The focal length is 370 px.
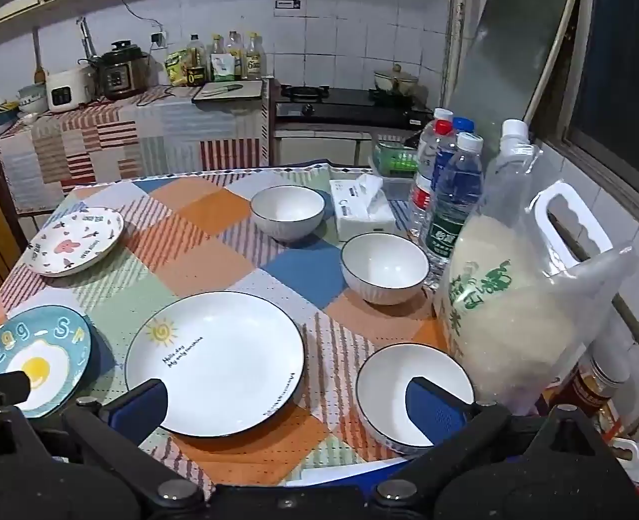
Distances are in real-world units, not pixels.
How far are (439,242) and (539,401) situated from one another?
0.250 m

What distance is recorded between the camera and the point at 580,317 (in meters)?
0.278

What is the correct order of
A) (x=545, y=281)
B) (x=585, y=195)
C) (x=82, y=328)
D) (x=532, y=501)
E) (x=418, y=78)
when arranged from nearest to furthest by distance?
(x=532, y=501)
(x=545, y=281)
(x=82, y=328)
(x=585, y=195)
(x=418, y=78)

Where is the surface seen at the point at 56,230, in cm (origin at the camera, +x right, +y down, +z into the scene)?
(-50.1, -7.1, 58.8)

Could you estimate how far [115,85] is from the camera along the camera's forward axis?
1.409 m

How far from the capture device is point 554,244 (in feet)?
1.015

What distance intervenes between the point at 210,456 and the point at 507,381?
0.303m

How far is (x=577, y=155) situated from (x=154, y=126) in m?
1.492

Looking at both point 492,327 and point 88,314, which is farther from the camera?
point 88,314

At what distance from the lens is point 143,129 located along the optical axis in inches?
54.12

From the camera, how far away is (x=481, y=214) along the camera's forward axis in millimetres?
382

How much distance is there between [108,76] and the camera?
54.16 inches

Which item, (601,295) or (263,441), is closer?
(601,295)

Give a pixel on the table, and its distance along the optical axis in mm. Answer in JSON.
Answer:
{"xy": [211, 221], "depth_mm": 659}

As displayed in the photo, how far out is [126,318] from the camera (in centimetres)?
46.4

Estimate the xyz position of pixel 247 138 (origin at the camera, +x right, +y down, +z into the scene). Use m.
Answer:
(-0.288, -0.509, 1.475)

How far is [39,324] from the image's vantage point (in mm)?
414

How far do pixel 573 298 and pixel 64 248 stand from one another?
2.462ft
